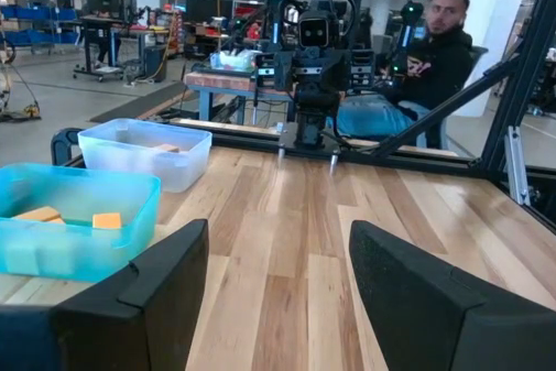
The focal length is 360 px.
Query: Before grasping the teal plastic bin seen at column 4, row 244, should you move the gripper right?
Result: No.
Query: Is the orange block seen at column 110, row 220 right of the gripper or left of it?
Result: left
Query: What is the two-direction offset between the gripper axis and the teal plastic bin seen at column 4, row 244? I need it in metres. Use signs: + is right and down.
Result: (-0.239, 0.114)
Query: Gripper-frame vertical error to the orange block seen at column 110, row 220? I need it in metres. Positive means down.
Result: 0.125
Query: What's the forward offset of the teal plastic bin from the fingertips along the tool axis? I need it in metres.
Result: 0.186
